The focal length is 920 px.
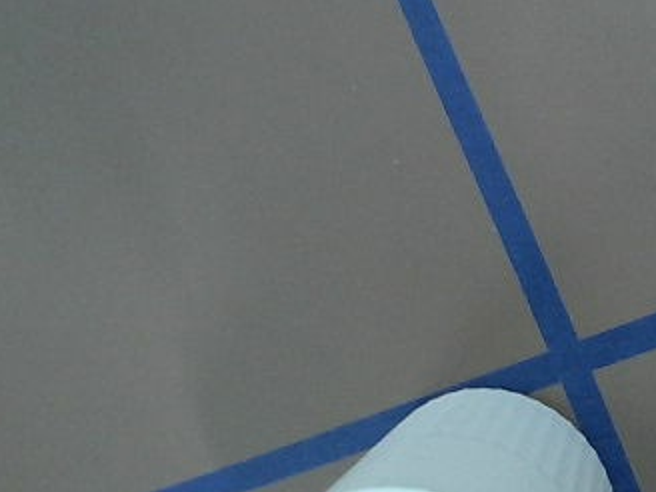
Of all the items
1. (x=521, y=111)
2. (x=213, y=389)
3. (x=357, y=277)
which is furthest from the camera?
(x=213, y=389)

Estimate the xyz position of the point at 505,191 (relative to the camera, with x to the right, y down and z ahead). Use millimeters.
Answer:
(54, -17, 279)

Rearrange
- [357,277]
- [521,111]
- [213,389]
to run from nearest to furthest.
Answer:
[521,111], [357,277], [213,389]

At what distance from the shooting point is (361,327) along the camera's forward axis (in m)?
0.299

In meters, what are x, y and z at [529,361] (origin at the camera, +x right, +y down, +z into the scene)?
(0.061, 0.035, 0.282)

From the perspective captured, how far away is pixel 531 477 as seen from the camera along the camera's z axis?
0.220m

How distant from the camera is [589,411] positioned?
277 mm

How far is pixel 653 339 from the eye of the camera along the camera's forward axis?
0.268 m

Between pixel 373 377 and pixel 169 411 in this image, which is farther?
pixel 169 411

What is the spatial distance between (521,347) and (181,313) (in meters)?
0.115

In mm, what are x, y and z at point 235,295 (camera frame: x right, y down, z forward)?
(-30, 16, 313)

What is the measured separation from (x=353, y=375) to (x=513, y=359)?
0.172 ft

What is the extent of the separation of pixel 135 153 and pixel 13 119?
49 millimetres

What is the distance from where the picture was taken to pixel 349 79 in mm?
292

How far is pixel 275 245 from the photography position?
1.006 feet

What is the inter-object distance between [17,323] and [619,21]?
22.9 centimetres

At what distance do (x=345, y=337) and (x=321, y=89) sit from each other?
0.080 m

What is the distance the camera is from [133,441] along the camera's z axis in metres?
0.332

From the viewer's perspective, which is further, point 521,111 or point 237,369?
point 237,369

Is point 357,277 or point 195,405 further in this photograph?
point 195,405

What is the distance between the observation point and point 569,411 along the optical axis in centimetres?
28.0

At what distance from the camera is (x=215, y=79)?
1.009ft

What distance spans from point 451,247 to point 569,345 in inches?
1.84
